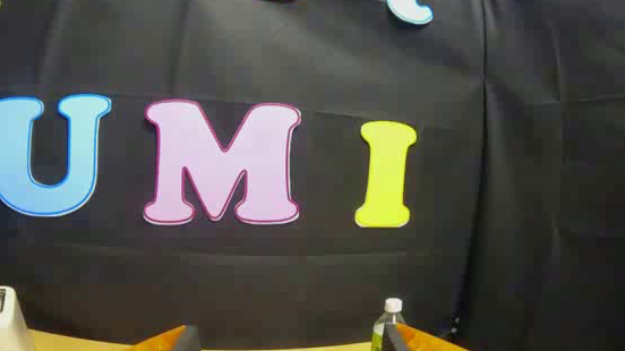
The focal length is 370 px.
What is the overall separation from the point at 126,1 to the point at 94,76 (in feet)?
0.724

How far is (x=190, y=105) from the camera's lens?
0.743 metres

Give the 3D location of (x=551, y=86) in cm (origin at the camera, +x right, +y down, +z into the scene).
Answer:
(65.2, -27.7, 82.8)

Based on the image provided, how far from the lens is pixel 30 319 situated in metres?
0.627

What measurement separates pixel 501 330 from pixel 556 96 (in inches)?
30.75

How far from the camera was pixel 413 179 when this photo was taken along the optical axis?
930mm

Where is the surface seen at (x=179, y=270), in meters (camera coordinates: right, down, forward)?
(-0.286, 0.234, 0.741)

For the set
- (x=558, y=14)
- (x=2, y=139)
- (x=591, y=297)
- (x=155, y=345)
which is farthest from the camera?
(x=558, y=14)

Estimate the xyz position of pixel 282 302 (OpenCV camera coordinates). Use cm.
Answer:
(-6.8, 33.9, 81.3)

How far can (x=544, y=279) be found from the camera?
0.823 meters

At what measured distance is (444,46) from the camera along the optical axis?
960 mm

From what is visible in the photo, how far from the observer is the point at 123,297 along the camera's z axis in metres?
0.702

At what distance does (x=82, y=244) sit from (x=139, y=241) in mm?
135

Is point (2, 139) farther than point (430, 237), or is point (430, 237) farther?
point (430, 237)

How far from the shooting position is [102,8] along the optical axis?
0.675 meters

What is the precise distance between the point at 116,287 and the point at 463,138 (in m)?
0.987

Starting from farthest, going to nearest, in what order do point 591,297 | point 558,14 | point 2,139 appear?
1. point 558,14
2. point 591,297
3. point 2,139

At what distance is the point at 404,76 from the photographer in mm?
918

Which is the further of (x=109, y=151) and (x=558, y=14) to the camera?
(x=558, y=14)

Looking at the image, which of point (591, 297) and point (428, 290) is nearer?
point (591, 297)

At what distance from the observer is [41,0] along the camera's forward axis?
0.621m

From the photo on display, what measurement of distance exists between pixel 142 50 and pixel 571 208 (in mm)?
1113

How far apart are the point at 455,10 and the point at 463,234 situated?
0.776 meters
